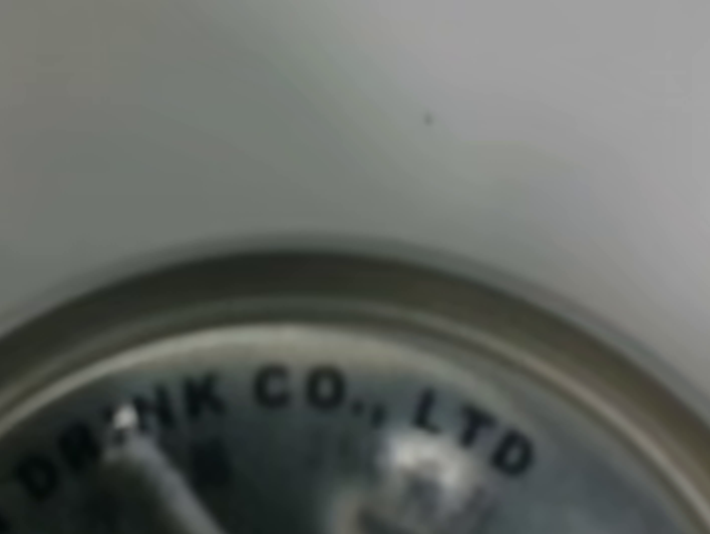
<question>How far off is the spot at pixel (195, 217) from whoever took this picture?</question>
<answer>0.165 m</answer>
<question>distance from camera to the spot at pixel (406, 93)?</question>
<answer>0.167 m</answer>
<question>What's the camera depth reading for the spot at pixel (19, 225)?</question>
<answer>0.165 m</answer>
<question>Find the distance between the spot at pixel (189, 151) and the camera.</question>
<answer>0.166 m</answer>
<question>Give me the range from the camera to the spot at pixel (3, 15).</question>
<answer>0.169 m</answer>
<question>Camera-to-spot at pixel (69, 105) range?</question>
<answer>0.167 m</answer>
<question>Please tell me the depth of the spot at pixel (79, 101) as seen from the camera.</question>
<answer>0.167 m</answer>
